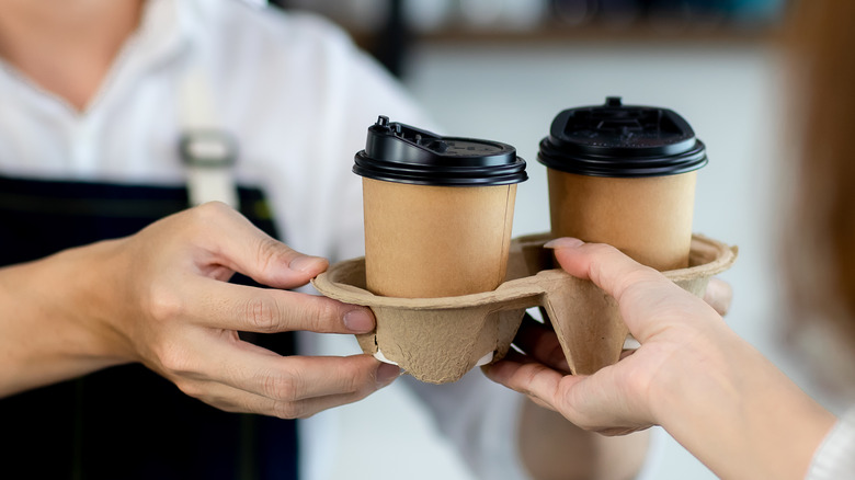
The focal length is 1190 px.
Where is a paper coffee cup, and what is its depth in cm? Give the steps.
Location: (435, 212)
Endpoints: (424, 130), (446, 295)
Span in the image = √((446 − 424)² + (295 − 130)²) = 166 px
Actual span ≈ 8.5 cm
Depth = focal length × actual span / span in the image = 1190 × 8.5 / 166 = 60.9 cm
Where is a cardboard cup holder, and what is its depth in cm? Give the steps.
Location: (503, 312)
Endpoints: (358, 335), (733, 260)
Span in the image = √((733 − 358)² + (335 − 260)²) = 382 px
Actual span ≈ 20.4 cm
Depth = focal length × actual span / span in the image = 1190 × 20.4 / 382 = 63.5 cm
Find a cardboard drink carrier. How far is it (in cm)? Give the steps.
Location: (493, 273)
Endpoints: (316, 286), (691, 201)
Span in the image = √((691 − 316)² + (286 − 201)²) = 385 px
Actual span ≈ 20.3 cm
Depth = focal length × actual span / span in the image = 1190 × 20.3 / 385 = 62.7 cm
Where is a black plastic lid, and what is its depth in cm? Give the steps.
Location: (436, 158)
Endpoints: (360, 151), (524, 169)
Span in the image = √((524 − 360)² + (169 − 151)²) = 165 px
Actual span ≈ 8.3 cm
Depth = focal length × actual span / span in the image = 1190 × 8.3 / 165 = 59.9 cm
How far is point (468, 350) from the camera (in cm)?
62.9
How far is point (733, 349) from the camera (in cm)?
56.2
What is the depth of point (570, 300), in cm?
63.6
